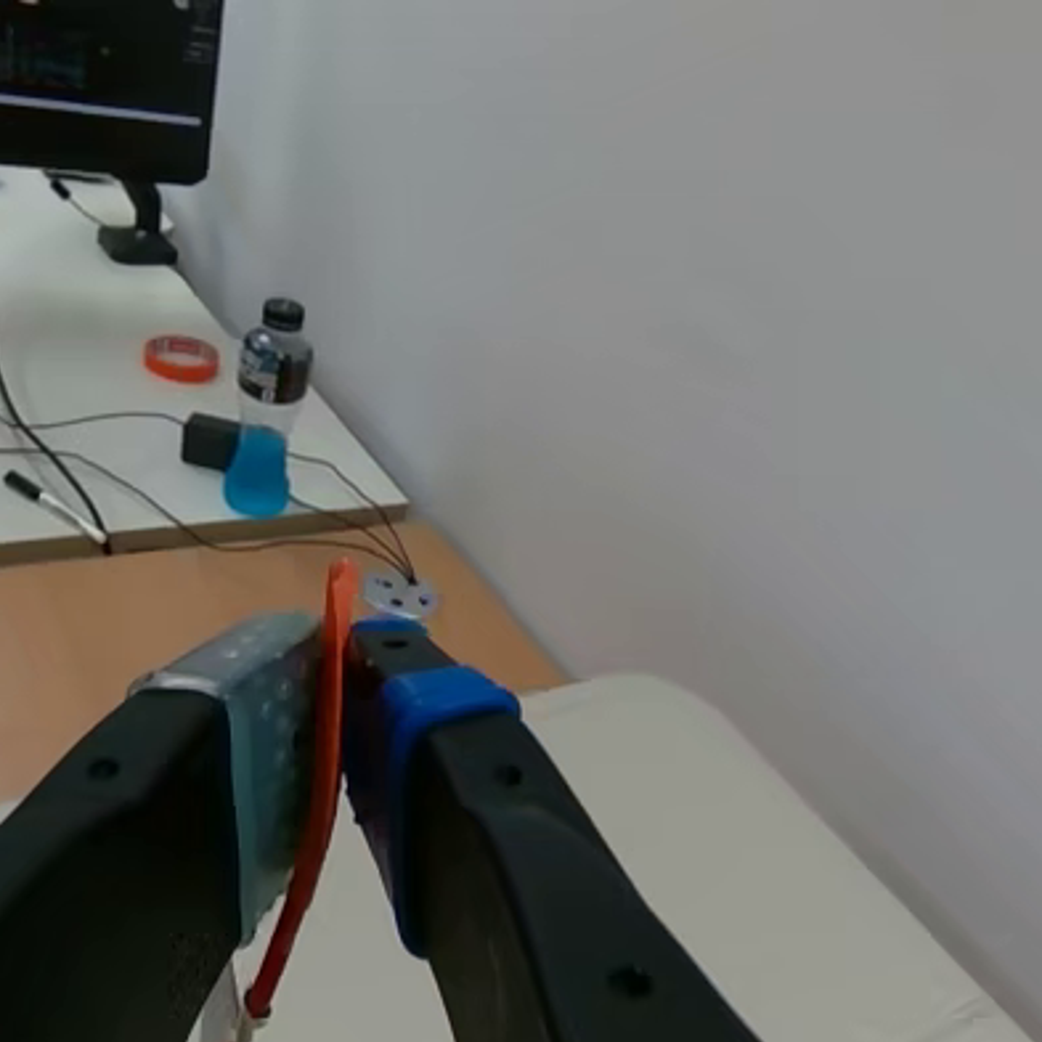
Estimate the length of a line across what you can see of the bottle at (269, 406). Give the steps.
True size ≈ 22.5 cm
Edges: (254, 516), (285, 298)
Apparent size = √((285 − 254)² + (516 − 298)²) = 220 px
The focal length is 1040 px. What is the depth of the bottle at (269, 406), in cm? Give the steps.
Depth = focal length × true size ÷ apparent size = 1040 × 22.5 ÷ 220 = 106.4 cm
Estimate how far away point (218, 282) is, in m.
1.52
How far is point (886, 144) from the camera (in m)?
0.64
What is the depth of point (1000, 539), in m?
0.62
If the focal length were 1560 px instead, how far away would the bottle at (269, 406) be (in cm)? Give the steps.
Depth = focal length × true size ÷ apparent size = 1560 × 22.5 ÷ 220 = 159.5 cm
